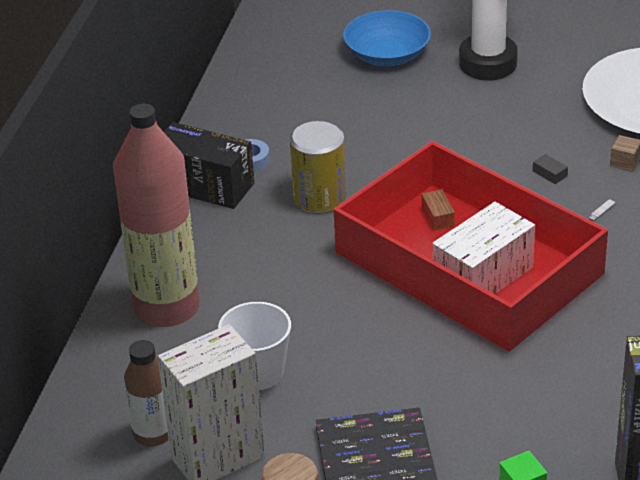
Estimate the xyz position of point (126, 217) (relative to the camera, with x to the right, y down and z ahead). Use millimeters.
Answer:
(-240, -28, 2210)

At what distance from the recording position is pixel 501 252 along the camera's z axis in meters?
2.292

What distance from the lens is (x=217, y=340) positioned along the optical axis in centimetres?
203.4

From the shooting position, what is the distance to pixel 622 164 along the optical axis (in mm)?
2521

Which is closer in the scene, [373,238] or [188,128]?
[373,238]

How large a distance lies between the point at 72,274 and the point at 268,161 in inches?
12.82

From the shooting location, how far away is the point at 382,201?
243.4 centimetres

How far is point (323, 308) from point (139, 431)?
324mm

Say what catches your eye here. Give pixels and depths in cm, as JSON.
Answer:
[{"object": "bottle", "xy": [145, 395], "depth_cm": 209.0}, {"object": "box", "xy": [212, 404], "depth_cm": 202.2}]

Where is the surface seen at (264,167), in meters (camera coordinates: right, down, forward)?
(-0.080, -0.104, 2.562)

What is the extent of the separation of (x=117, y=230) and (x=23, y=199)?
391 mm

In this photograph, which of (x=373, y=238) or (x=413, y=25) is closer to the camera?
(x=373, y=238)

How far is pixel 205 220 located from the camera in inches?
97.47

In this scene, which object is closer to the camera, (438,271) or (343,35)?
(438,271)

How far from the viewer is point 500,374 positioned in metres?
2.216

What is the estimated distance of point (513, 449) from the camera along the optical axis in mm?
2116

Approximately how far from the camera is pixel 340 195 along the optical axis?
8.107ft

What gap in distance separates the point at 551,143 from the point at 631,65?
0.222 metres
